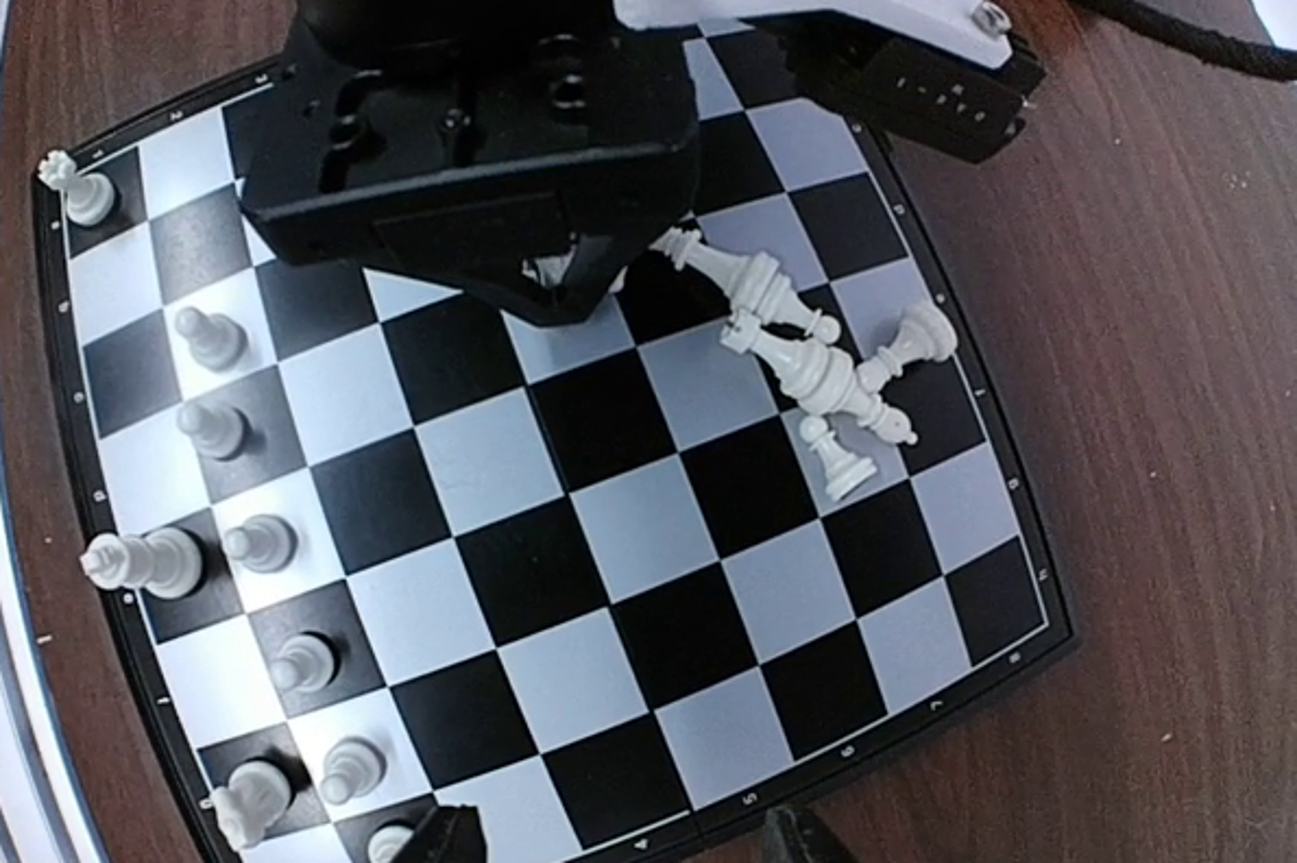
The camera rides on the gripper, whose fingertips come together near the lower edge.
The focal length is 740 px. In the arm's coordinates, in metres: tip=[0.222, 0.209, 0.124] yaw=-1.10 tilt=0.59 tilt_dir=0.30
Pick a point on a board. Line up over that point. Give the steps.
Board: at (587, 582)
Where the gripper would land: (580, 717)
Error right in the picture ≈ 0.003 m
Error up in the picture ≈ 0.037 m
Picture right, in the arm's axes = (cos(yaw), sin(yaw)) = (cos(-1.10), sin(-1.10)) = (0.454, -0.891)
Picture up, in the arm's axes = (-sin(yaw), cos(yaw)) = (0.891, 0.454)
Move = error right × picture right + error up × picture up = 0.003 × (0.454, -0.891) + 0.037 × (0.891, 0.454) = (0.034, 0.014) m
Target = tip + move = (0.222, 0.209) + (0.034, 0.014) = (0.256, 0.223) m
Length of the move = √(0.034² + 0.014²) = 0.037 m
Lined up already (within 0.02 m)? 0.037 ≥ 0.02, so no
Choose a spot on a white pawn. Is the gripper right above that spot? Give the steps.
White pawn: at (88, 195)
Where the gripper would land: (580, 717)
Error right in the picture ≈ -0.156 m
Error up in the picture ≈ 0.152 m
Picture right, in the arm's axes = (cos(yaw), sin(yaw)) = (cos(-1.10), sin(-1.10)) = (0.454, -0.891)
Picture up, in the arm's axes = (-sin(yaw), cos(yaw)) = (0.891, 0.454)
Move = error right × picture right + error up × picture up = -0.156 × (0.454, -0.891) + 0.152 × (0.891, 0.454) = (0.065, 0.208) m
Target = tip + move = (0.222, 0.209) + (0.065, 0.208) = (0.287, 0.417) m
Length of the move = √(0.065² + 0.208²) = 0.218 m
Lined up (within 0.02 m)? 0.218 ≥ 0.02, so no
